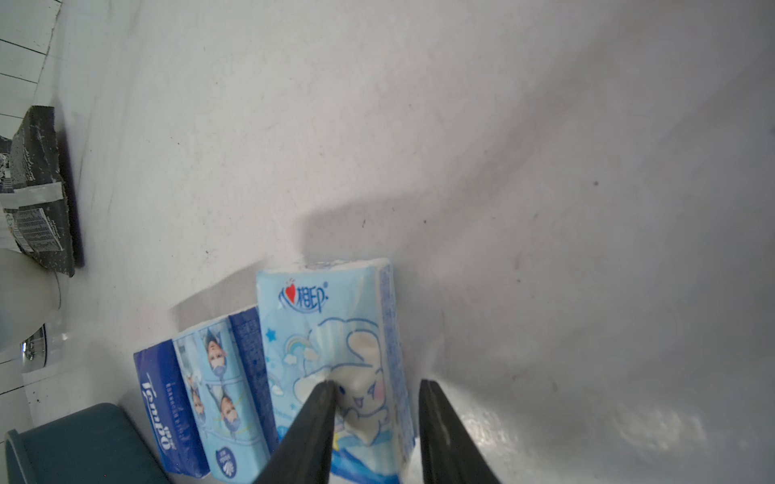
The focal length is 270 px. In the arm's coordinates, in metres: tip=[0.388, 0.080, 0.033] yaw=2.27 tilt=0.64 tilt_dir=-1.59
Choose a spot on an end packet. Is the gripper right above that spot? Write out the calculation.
End packet: at (331, 335)
Spot straight below the gripper: (377, 396)
Error right in the picture ~ -0.010 m
Error up in the picture ~ 0.023 m
Picture right, in the arm's axes = (cos(yaw), sin(yaw)) = (cos(2.27), sin(2.27)) = (-0.644, 0.765)
Picture up, in the arm's axes = (-sin(yaw), cos(yaw)) = (-0.765, -0.644)
Move = error right * picture right + error up * picture up = -0.010 * (-0.644, 0.765) + 0.023 * (-0.765, -0.644) = (-0.011, -0.022) m
Goal = tip + move = (0.388, 0.080) + (-0.011, -0.022) = (0.377, 0.058) m
Distance to move = sqrt((-0.011)**2 + (-0.022)**2) = 0.025 m
Lined up (within 0.02 m)? 0.025 >= 0.02, so no
